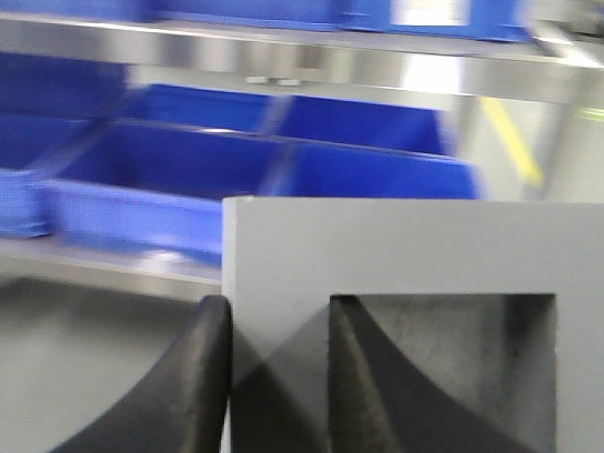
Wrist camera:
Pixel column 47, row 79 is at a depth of 134.9cm.
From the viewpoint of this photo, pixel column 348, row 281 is 11.8cm away.
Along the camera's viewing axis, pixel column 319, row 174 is 97.9cm out.
